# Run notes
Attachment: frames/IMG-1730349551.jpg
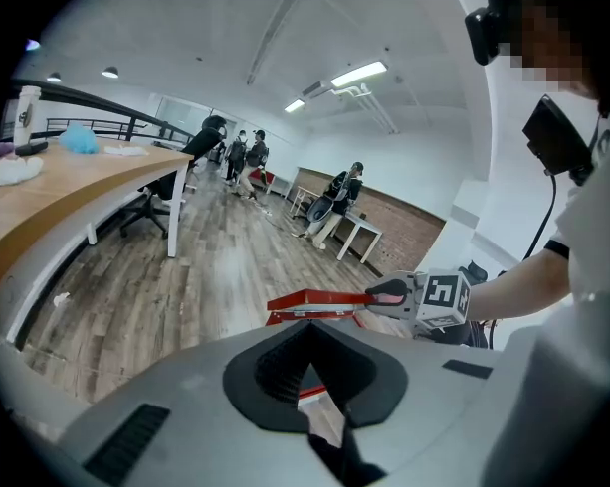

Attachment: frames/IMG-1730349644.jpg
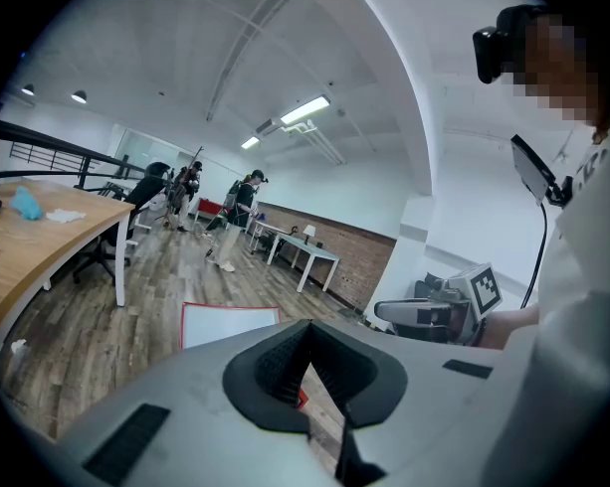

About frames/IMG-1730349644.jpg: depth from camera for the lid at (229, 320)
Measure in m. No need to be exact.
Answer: 0.5 m.
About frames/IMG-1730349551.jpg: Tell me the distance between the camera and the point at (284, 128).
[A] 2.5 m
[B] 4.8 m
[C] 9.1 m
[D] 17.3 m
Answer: [B] 4.8 m
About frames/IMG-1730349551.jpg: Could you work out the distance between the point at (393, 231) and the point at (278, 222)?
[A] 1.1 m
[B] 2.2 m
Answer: [B] 2.2 m
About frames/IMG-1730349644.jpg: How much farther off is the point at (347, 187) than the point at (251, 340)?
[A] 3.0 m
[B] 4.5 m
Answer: [A] 3.0 m
